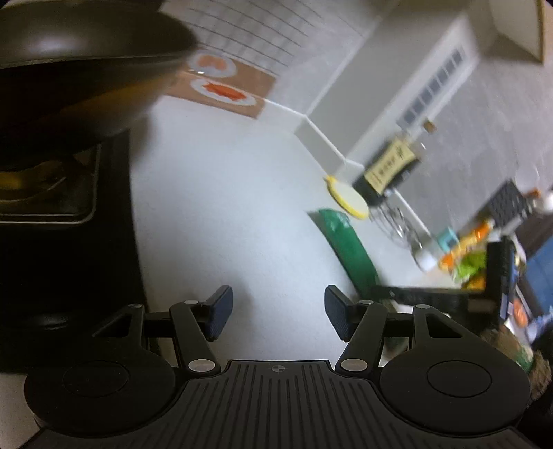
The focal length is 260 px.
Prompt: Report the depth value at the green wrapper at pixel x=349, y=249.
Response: 38.9 cm

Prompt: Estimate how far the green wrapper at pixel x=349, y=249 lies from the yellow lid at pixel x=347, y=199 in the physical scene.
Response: 19.2 cm

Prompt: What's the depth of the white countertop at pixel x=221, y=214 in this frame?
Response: 32.8 cm

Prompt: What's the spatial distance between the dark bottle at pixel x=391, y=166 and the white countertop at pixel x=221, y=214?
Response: 45.1 cm

